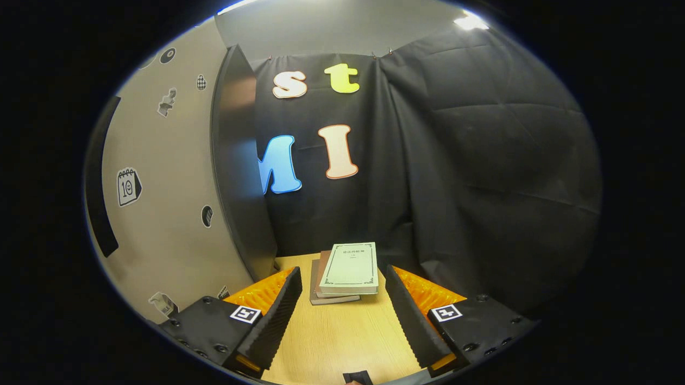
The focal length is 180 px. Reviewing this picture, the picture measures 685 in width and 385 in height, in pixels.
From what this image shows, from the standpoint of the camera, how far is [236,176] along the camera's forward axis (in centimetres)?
37.6

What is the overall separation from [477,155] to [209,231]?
2.570 feet

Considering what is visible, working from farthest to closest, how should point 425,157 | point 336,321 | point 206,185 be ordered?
1. point 425,157
2. point 336,321
3. point 206,185

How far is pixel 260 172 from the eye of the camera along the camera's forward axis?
2.394ft

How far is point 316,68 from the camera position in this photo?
769 millimetres

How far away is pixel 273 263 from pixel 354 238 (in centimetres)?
46.3

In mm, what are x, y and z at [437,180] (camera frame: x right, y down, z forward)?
(403, -60, 663)

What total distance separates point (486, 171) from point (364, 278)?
0.569 meters

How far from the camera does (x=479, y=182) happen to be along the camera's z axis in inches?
19.17

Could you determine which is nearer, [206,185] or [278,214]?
[206,185]

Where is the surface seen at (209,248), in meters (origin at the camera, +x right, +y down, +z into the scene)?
(-0.228, 0.107, 0.218)

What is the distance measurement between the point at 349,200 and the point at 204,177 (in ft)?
2.216

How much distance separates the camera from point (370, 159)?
2.770 feet

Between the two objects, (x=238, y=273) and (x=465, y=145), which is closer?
(x=238, y=273)

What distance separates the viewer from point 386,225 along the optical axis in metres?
0.874

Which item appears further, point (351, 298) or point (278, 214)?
point (278, 214)

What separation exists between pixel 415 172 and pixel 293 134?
605 mm

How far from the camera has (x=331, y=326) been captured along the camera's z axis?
1.110 feet

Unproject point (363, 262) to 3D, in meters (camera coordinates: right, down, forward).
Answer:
(0.067, 0.254, 0.516)

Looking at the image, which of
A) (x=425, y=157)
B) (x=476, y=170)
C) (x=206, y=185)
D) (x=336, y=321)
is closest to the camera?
(x=206, y=185)

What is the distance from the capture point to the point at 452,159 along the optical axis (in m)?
0.584

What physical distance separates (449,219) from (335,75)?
3.384 ft

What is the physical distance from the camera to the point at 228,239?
0.975 ft
